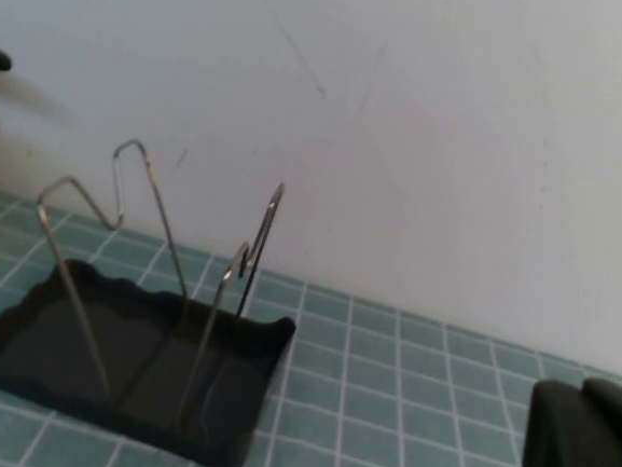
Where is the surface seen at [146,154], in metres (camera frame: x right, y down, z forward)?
(-0.152, -0.072, 0.608)

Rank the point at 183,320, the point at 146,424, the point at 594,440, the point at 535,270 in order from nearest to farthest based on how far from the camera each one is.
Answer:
the point at 594,440 < the point at 146,424 < the point at 183,320 < the point at 535,270

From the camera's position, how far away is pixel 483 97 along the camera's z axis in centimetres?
55.1

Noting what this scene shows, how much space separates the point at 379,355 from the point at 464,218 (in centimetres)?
14.8

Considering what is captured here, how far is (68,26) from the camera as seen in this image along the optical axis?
570 mm

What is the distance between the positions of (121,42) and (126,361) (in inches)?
10.77

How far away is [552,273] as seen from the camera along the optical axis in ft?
2.022

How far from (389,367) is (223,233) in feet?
0.682

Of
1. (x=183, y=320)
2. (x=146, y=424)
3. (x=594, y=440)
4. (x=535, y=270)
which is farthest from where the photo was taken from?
(x=535, y=270)

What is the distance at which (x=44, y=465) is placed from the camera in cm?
39.0

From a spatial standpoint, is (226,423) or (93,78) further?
(93,78)

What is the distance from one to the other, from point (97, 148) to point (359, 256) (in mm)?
267

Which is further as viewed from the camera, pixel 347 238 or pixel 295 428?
pixel 347 238

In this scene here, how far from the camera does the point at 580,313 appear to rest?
632mm

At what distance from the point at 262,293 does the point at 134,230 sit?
0.148 metres

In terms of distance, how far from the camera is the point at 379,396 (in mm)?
526

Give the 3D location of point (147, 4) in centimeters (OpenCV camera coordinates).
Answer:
(-13.6, -18.9, 55.3)

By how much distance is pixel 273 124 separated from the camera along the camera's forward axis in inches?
23.02

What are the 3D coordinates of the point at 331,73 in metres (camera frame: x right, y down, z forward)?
(0.017, -0.135, 0.558)

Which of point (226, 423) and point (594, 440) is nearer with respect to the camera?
point (594, 440)

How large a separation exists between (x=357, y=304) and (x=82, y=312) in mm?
253

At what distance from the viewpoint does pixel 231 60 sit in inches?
22.28

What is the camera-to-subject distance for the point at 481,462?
494mm
